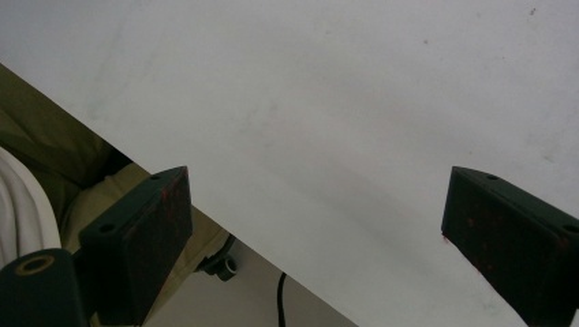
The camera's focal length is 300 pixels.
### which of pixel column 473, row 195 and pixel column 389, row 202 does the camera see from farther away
pixel column 389, row 202

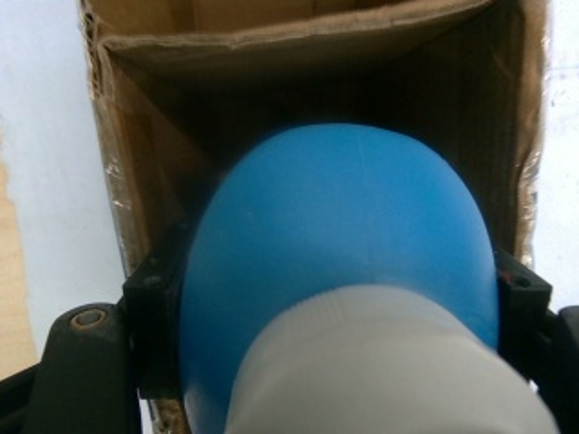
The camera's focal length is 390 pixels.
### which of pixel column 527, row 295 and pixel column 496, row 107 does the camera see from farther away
pixel column 496, row 107

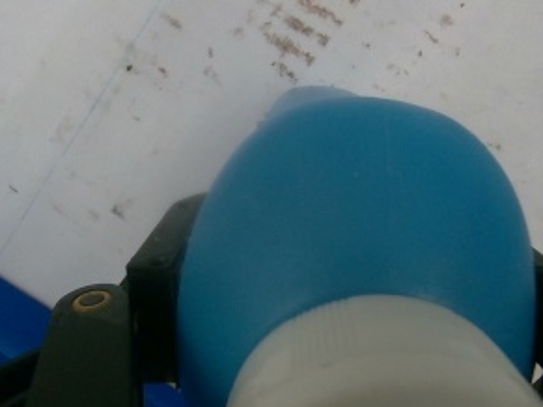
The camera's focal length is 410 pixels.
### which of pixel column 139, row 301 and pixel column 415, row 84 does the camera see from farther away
pixel column 415, row 84

